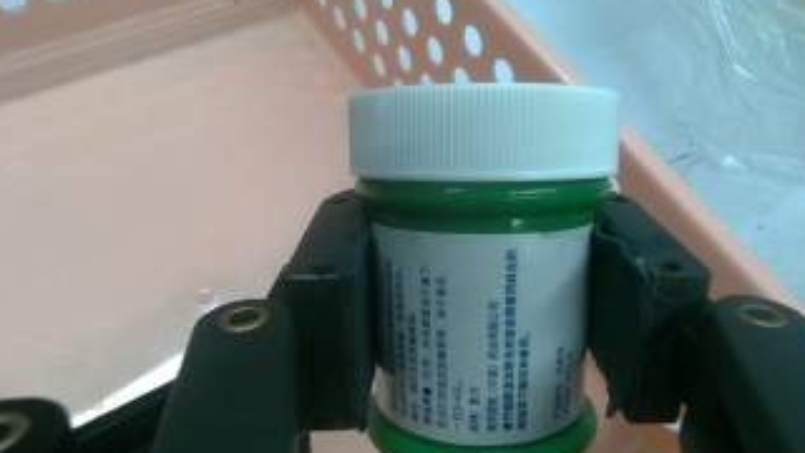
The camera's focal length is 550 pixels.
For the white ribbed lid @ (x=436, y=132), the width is 14 mm.
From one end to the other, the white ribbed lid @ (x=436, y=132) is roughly 44 mm.
